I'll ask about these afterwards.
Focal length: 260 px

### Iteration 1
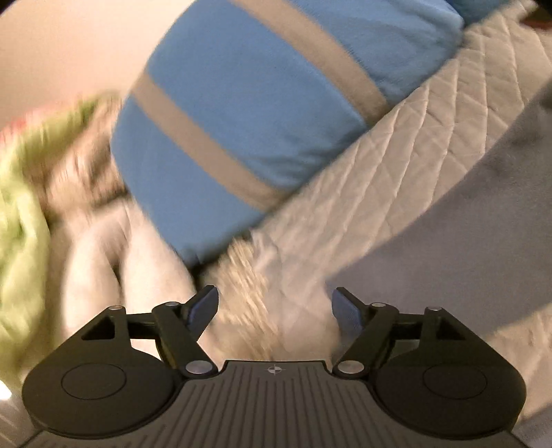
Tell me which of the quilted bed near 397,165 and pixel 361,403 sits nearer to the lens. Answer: Pixel 361,403.
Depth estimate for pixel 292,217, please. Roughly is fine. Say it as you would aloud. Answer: Thirty-seven centimetres.
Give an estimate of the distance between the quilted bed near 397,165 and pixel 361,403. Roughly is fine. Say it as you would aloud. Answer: Twenty-six centimetres.

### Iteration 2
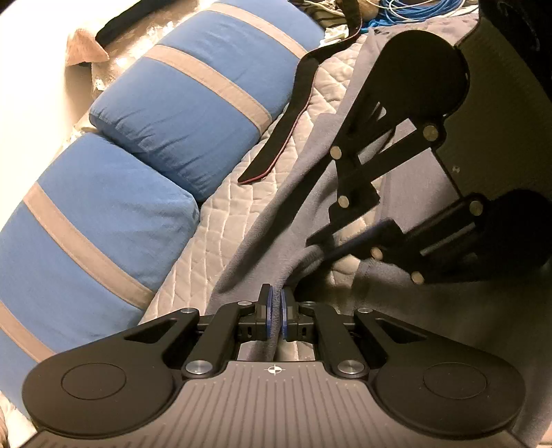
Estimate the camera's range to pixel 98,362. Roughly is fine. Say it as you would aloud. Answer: Five centimetres.
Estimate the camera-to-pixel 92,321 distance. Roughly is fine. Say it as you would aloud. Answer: Thirty-three centimetres.
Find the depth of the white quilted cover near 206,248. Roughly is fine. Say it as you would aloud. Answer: Thirty-six centimetres.
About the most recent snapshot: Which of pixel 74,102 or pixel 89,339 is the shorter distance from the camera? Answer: Pixel 89,339.

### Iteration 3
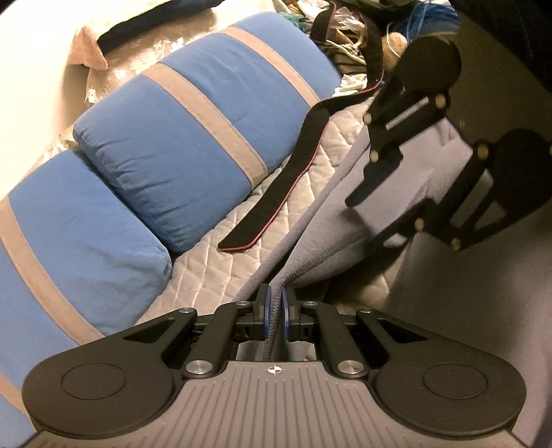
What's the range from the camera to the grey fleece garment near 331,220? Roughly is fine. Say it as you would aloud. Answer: Nineteen centimetres.

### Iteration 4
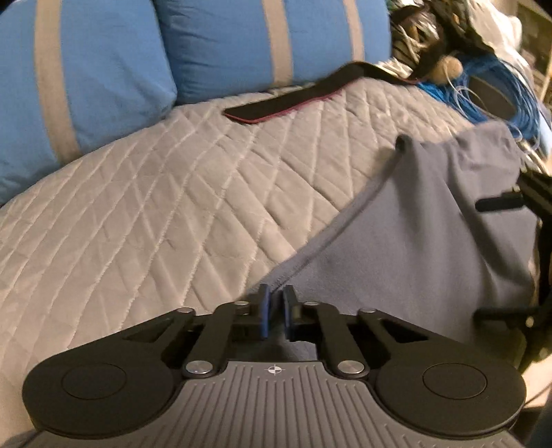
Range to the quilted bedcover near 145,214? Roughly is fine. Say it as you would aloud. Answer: Twenty-three centimetres.
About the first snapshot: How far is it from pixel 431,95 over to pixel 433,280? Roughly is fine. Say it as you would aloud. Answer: Twenty-two centimetres.
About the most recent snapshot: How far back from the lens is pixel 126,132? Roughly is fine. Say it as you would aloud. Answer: Thirty-three centimetres.
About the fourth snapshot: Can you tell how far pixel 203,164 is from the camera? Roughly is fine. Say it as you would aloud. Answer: Twenty-seven centimetres.
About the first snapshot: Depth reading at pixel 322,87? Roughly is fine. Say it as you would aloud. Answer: Twenty-seven centimetres.
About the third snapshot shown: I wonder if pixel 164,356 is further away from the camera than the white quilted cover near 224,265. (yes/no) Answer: No.
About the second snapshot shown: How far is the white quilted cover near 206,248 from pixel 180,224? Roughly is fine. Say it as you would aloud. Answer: Nine centimetres.
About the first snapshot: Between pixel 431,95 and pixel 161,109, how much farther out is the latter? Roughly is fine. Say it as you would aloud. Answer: Ten centimetres.
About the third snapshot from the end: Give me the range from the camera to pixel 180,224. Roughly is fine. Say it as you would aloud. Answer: Forty-two centimetres.
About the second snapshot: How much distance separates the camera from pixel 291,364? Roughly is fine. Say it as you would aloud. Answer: Six centimetres.
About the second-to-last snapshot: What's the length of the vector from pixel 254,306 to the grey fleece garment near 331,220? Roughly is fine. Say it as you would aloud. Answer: Ten centimetres.
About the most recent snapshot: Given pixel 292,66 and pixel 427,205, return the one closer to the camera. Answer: Pixel 427,205.
